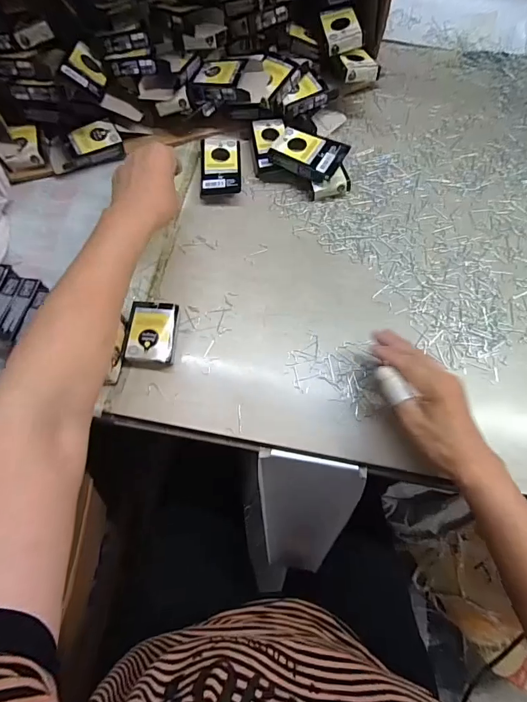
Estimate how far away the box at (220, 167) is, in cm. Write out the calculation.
Endpoints: (220, 136), (220, 196)
Physical span: about 8.2 cm
Span in pixels = 196 - 136 = 60 px
Focal length: about 390 px
Depth = focal length * physical span / span in pixels = 390 * 8.2 / 60 = 53.3 cm
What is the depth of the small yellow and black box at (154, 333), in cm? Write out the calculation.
Endpoints: (151, 302), (151, 365)
Physical span: about 7.3 cm
Span in pixels = 365 - 302 = 63 px
Depth = focal length * physical span / span in pixels = 390 * 7.3 / 63 = 45.2 cm
